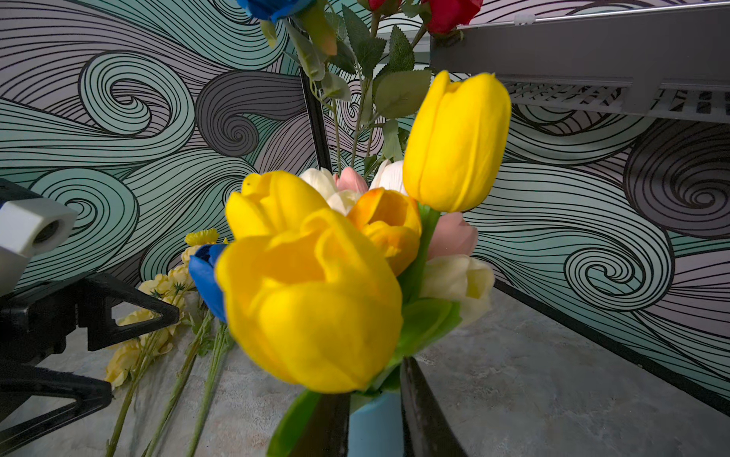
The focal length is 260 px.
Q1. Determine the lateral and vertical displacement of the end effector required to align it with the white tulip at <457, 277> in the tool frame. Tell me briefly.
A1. Move the gripper 1.4 inches right and 0.9 inches up.

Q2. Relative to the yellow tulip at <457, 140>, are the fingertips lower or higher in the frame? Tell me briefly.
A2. In the frame, the fingertips appear lower than the yellow tulip at <457, 140>.

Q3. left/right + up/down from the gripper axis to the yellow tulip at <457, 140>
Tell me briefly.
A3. It's 1.1 inches right and 2.9 inches up.

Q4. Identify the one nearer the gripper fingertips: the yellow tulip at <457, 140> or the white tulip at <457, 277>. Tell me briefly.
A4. Go with the white tulip.

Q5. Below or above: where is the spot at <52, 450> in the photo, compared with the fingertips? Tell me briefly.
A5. The spot at <52, 450> appears below the fingertips in the photo.

